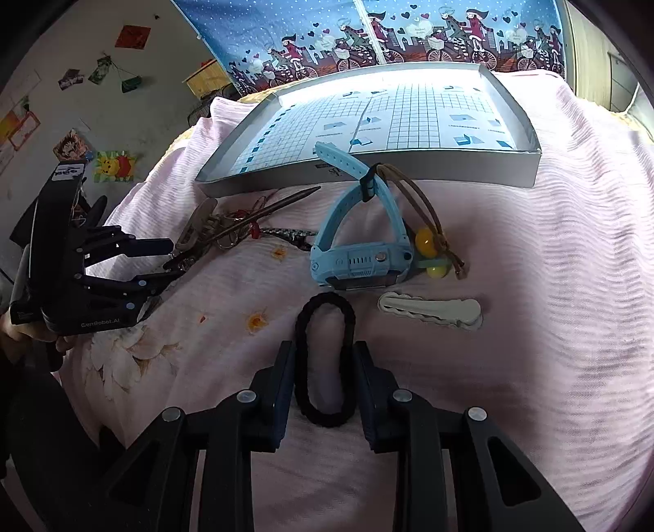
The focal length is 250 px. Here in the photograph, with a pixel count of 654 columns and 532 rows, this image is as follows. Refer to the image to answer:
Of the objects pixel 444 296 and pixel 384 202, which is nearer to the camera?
pixel 444 296

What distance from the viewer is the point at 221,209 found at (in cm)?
25.2

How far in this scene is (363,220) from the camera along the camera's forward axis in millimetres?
171

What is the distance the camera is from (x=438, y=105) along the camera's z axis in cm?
20.9

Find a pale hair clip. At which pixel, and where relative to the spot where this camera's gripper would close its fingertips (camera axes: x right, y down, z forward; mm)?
[429,311], offset (51, -24, -14)

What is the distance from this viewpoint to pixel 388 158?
15.8 cm

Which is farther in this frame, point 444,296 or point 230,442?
point 444,296

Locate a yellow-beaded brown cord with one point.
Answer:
(425, 242)

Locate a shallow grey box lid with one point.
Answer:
(527,164)

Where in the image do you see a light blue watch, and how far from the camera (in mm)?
(360, 254), 121 mm

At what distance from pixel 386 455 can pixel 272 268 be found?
12.7cm

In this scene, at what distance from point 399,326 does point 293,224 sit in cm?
11.6

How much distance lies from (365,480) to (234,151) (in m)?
0.380

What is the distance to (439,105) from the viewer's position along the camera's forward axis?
208 millimetres

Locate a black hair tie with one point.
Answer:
(325, 364)

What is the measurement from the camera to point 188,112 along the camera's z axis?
166.0 centimetres

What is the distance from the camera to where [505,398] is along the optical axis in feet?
0.260

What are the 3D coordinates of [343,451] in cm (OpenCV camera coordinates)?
(0.9, 7.2, 9.1)

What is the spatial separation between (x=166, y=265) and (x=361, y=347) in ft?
0.620

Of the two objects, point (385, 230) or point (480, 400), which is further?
point (385, 230)

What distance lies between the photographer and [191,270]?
18.9 centimetres

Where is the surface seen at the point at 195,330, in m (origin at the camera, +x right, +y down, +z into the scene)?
(-0.081, 0.028, 0.143)
